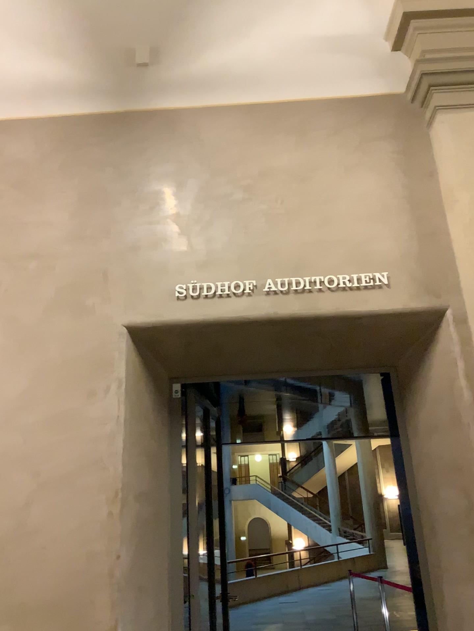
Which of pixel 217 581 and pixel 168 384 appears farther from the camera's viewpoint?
pixel 217 581

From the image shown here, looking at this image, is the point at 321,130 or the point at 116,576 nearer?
the point at 116,576

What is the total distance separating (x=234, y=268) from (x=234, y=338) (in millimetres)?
405

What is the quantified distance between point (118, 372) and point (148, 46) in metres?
2.31

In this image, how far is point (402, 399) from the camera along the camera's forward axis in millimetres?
3307

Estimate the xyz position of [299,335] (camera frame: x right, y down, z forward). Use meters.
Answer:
(0.37, 0.16, 3.09)

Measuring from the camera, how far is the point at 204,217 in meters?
3.18

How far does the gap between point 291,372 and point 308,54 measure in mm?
2160

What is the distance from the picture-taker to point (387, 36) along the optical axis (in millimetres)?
3514

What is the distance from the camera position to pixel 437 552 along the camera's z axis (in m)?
2.91

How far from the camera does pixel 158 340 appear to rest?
10.1 feet

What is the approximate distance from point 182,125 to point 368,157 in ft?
3.96

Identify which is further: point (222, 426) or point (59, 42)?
point (222, 426)

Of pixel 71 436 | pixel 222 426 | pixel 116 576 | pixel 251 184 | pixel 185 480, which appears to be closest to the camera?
pixel 116 576

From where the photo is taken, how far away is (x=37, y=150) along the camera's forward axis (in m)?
3.39

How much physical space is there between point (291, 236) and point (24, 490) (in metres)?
1.99

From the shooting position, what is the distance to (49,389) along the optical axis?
284 cm

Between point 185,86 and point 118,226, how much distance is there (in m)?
1.12

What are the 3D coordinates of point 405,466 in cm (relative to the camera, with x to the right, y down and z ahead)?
(104, 97, 322)

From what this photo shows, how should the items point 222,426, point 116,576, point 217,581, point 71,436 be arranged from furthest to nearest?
point 222,426
point 217,581
point 71,436
point 116,576

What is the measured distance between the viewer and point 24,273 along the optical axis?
3090 millimetres

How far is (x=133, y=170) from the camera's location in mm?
3309

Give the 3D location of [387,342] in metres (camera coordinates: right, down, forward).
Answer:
(0.92, 0.21, 3.19)
